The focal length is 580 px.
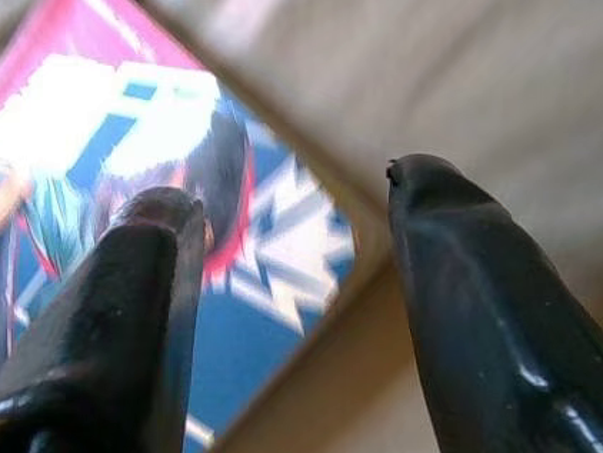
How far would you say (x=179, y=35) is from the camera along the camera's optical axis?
0.551 feet

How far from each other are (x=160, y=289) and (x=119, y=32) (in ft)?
0.449

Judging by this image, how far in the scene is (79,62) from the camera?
0.602 feet

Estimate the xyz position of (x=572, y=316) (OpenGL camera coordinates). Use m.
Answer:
(0.028, -0.009, -0.059)

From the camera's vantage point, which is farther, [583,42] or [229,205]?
[229,205]

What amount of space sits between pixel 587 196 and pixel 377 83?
53mm

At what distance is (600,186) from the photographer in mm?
110

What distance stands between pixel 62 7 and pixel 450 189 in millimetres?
156

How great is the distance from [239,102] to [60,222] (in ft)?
0.235

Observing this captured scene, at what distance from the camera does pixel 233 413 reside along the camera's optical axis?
0.130 meters

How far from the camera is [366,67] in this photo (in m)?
0.138

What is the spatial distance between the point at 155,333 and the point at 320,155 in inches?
3.46

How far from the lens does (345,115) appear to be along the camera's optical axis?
140mm

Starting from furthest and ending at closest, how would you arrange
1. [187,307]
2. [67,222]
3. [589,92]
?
[67,222], [589,92], [187,307]

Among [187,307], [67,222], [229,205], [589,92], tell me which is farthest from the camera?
[67,222]

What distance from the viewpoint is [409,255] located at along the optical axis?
0.293ft

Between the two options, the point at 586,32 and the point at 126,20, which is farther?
the point at 126,20

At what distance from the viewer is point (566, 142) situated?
114 mm

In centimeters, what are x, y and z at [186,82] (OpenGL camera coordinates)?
(-3.3, 4.0, -16.1)

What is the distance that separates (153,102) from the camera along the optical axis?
0.166 metres

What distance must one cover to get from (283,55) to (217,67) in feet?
0.070

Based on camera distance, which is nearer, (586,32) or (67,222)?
(586,32)

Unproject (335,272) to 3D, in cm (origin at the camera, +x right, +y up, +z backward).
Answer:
(0.7, -1.0, -12.6)
